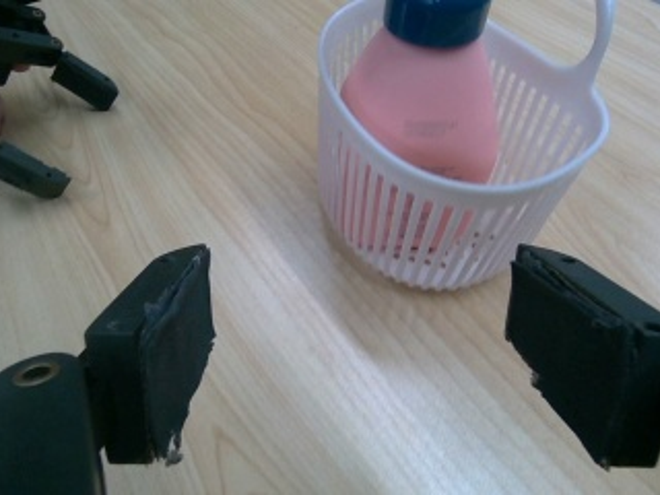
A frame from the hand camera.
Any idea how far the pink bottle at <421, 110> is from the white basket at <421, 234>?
About 50 mm
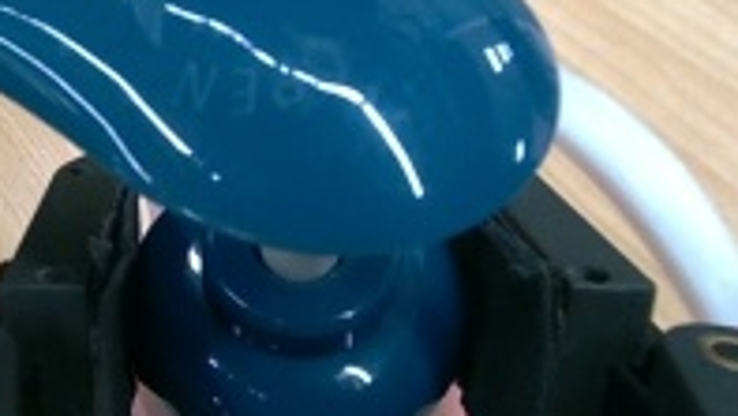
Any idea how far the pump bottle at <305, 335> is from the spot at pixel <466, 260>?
About 22 mm
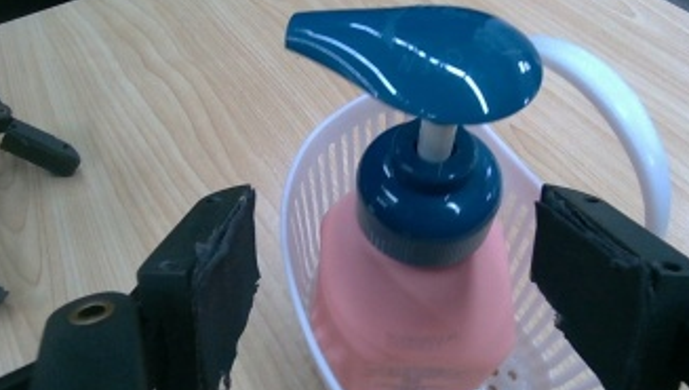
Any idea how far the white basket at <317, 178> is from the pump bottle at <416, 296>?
About 68 mm
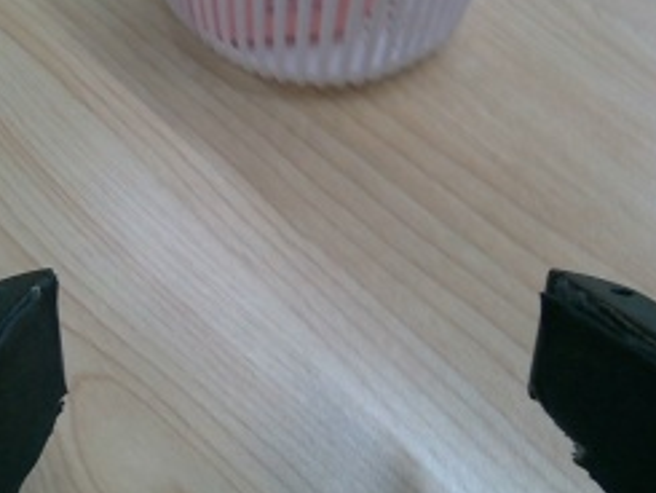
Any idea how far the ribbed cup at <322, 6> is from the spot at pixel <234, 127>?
About 49 mm
